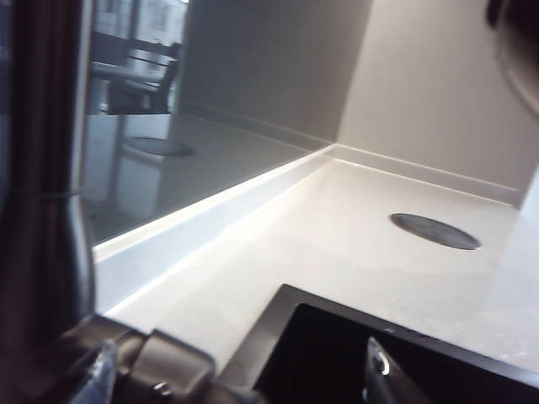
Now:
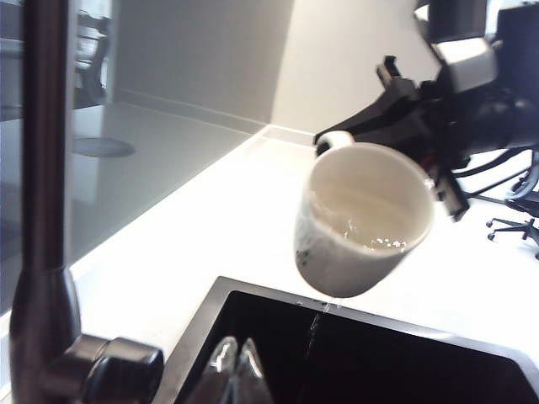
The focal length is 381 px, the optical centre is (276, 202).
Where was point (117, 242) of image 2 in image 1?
[165, 230]
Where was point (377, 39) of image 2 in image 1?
[460, 54]
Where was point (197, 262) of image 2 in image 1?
[256, 267]
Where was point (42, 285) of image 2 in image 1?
[34, 216]
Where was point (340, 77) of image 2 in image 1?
[416, 95]
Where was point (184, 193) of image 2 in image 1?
[245, 191]
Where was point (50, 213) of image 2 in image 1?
[56, 89]
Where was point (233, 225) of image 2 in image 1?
[298, 234]
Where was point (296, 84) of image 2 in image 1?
[366, 102]
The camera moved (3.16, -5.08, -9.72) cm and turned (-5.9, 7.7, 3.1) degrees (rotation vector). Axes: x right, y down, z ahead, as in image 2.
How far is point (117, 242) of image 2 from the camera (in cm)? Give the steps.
In image 1: (165, 230)
Lens distortion: small
Corrected for the turn = (165, 230) rotated by (5.9, -7.7, -3.1) degrees = (108, 199)
Shift in y = 199 - 242 = -43 px
Pixels from centre = 199 - 202 = -3 px
Depth = (focal length · move down - pixels from centre · move ahead) / shift = (381 · (-5.08) - (-3) · (-9.72)) / (-43) = (-1935.48 - 29.16) / (-43) = -1964.64 / (-43) = 45.7 cm
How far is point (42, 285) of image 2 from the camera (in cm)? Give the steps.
In image 1: (34, 216)
Lens distortion: small
Corrected for the turn = (34, 216) rotated by (5.9, -7.7, -3.1) degrees = (-45, 192)
Shift in y = 192 - 285 = -93 px
Pixels from centre = 192 - 202 = -10 px
Depth = (focal length · move down - pixels from centre · move ahead) / shift = (381 · (-5.08) - (-10) · (-9.72)) / (-93) = (-1935.48 - 97.2) / (-93) = -2032.68 / (-93) = 21.9 cm
